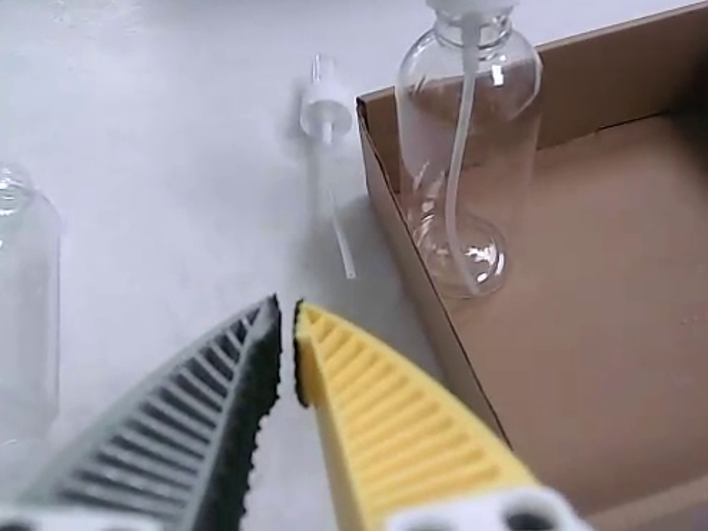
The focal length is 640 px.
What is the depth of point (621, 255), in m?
0.232
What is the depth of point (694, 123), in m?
0.269
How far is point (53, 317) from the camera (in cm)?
24.4
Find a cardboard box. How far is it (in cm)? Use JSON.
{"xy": [622, 359], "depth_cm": 20.8}
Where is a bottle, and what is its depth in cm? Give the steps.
Location: (471, 76)
Edge pixels: (401, 71), (541, 71)
Span in the image = 541 - 401 = 140 px
True span: about 3.8 cm
Depth = focal length * true span / span in the image = 640 * 3.8 / 140 = 17.4 cm
